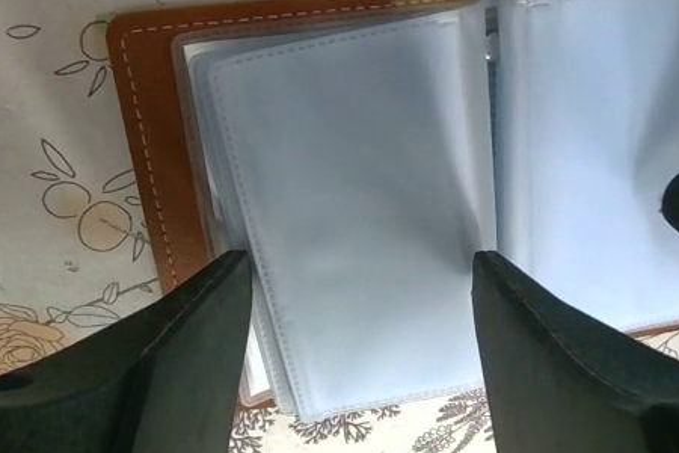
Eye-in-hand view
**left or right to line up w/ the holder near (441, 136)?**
Right

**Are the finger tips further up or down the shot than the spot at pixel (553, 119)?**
Down

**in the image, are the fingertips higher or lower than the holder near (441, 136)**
Lower

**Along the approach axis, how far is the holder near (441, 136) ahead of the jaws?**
Roughly 0.02 metres

